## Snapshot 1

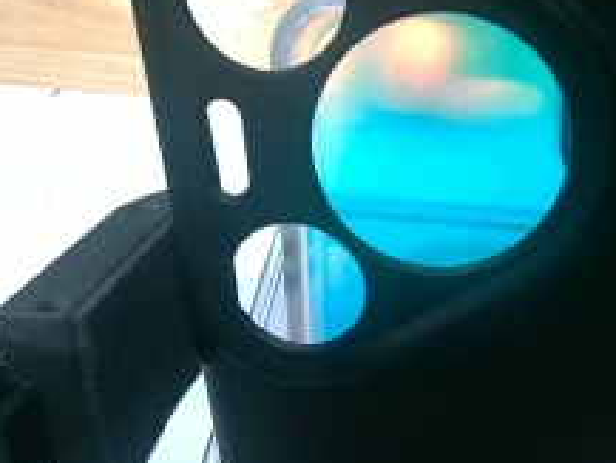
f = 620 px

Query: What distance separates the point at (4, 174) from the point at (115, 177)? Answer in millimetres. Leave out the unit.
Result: 48
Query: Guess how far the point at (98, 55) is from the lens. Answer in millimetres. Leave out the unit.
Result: 328
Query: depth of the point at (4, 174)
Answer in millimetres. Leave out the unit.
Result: 265
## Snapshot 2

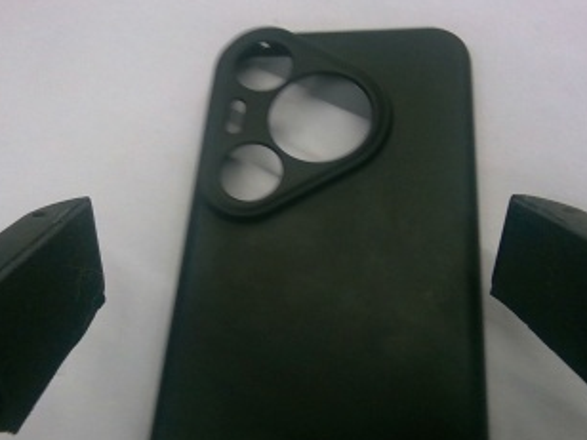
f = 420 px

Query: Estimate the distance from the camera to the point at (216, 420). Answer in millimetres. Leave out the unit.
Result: 96
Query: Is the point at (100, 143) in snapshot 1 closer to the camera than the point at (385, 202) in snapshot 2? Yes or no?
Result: no
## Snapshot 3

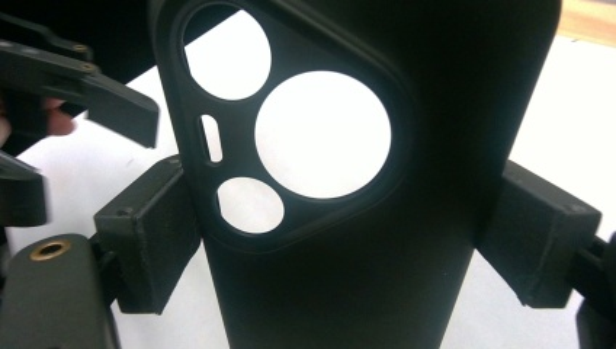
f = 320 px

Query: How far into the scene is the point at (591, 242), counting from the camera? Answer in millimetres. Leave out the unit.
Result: 64
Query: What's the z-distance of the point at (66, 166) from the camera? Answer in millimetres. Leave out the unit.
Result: 357
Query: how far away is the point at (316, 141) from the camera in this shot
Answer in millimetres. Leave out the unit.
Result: 286
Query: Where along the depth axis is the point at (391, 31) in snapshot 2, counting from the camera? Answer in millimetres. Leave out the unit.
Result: 127
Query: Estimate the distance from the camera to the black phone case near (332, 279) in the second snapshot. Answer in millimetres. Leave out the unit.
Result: 104
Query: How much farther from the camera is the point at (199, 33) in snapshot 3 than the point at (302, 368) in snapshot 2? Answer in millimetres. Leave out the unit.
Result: 369
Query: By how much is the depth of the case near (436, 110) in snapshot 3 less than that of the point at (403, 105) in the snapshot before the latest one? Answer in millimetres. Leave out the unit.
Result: 50
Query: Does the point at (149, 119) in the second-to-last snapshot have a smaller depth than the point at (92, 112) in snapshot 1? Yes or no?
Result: yes
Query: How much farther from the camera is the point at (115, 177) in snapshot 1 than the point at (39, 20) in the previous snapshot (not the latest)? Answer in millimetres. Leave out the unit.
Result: 87
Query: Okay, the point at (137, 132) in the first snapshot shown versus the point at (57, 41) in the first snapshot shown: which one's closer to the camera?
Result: point at (137, 132) in the first snapshot shown
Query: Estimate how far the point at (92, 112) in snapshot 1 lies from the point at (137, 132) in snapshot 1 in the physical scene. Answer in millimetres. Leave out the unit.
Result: 26
